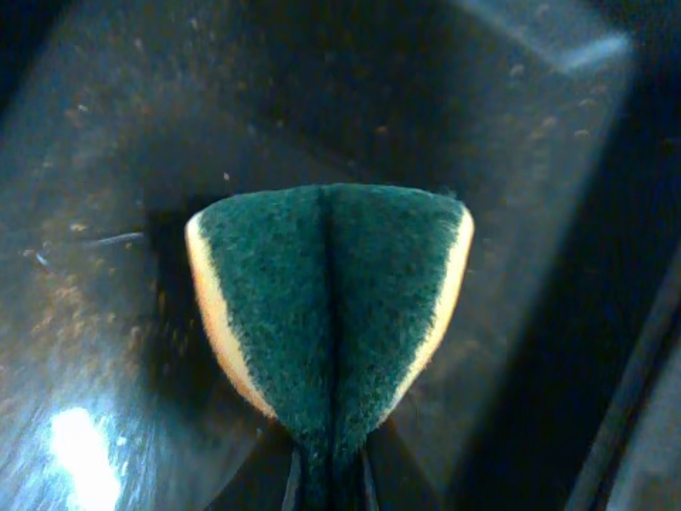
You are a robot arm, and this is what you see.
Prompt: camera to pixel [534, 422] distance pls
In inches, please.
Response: 5.9 in.

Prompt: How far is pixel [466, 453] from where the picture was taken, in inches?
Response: 6.4 in.

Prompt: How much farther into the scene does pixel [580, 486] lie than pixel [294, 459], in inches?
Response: 2.4 in.

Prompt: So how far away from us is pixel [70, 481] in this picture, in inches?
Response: 5.0 in.

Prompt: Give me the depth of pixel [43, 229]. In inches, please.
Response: 4.8 in.

